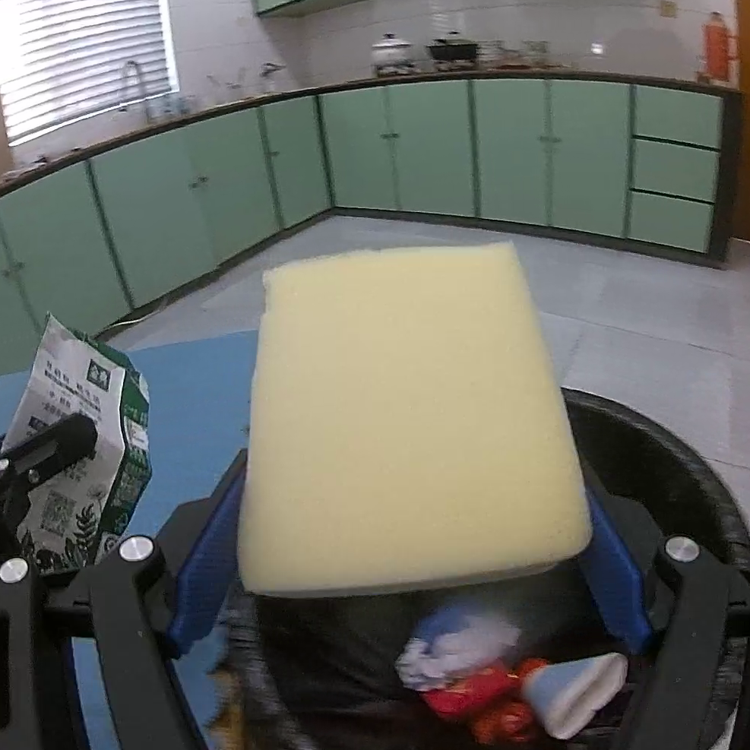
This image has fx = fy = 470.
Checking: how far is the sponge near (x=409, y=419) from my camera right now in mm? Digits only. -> 100
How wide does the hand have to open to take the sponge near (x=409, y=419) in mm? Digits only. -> 72
